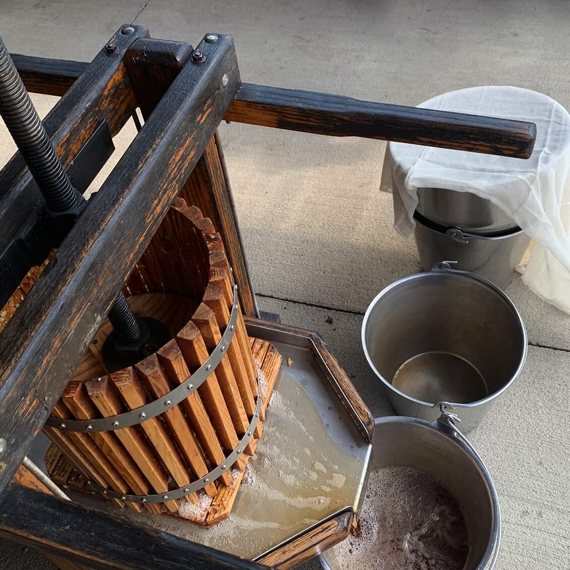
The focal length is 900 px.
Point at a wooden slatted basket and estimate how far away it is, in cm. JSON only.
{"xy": [185, 424], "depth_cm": 126.1}
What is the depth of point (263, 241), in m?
2.190
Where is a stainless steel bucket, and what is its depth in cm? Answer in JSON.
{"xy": [444, 343], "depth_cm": 189.6}
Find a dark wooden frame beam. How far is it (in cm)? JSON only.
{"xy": [333, 114], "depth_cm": 130.8}
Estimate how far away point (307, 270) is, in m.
2.099
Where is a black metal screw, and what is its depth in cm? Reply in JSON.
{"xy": [124, 320], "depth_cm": 130.3}
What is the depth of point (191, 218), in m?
1.318
